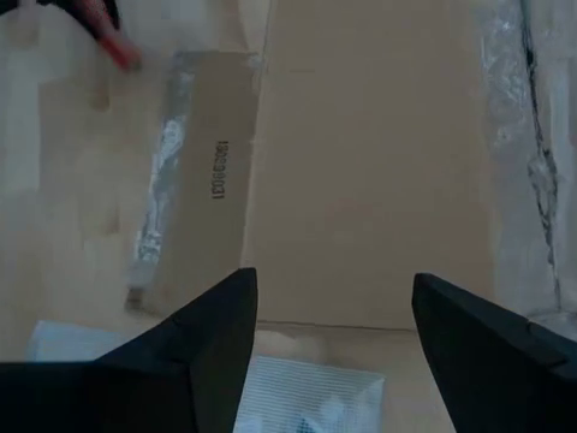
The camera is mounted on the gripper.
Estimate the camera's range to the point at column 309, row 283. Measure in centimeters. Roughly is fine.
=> About 20 centimeters
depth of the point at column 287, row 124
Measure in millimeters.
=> About 230 millimeters
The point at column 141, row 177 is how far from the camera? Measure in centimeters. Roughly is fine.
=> About 43 centimeters
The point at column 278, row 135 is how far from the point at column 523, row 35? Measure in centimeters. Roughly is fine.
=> About 16 centimeters
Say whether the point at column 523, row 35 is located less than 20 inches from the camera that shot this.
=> Yes
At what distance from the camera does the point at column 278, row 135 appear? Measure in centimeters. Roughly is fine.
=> About 23 centimeters
